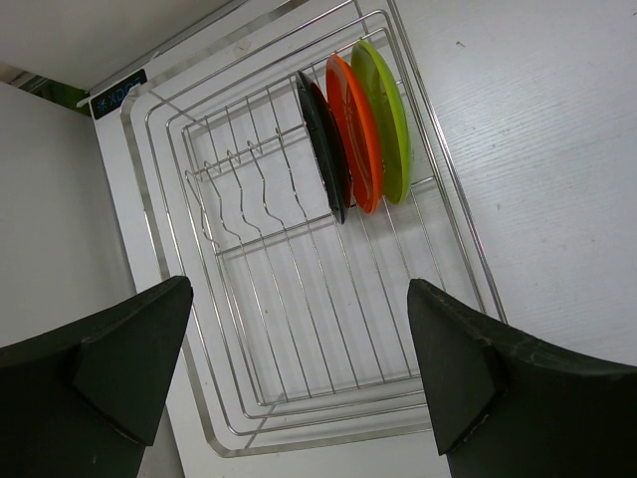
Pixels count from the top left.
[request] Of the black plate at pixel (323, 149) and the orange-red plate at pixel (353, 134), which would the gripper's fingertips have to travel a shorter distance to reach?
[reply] the black plate
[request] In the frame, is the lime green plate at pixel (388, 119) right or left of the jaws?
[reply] right
